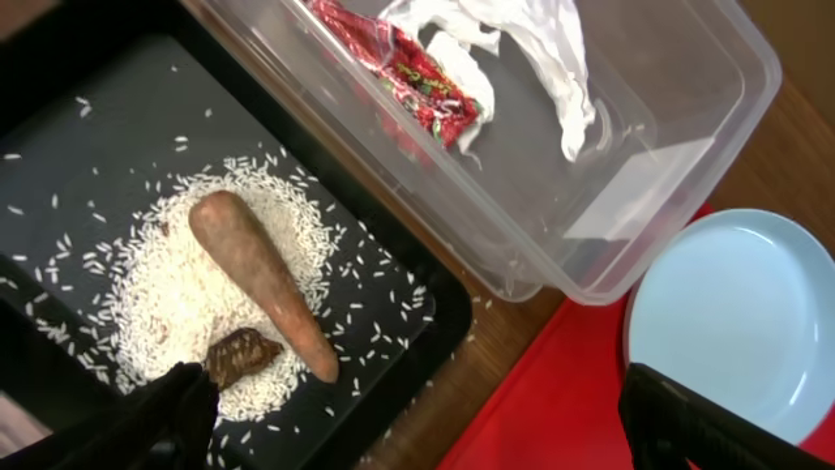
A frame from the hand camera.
- I need to center on the carrot at [262, 280]. Shift left or right?
= left
- Compared with the jaws, is the black tray at [78, 131] on the left or the right?
= left
- What's the distance between the gripper's fingertips and the wrapper at [418, 71] (centimetres)? Roughly is fine.
= 22
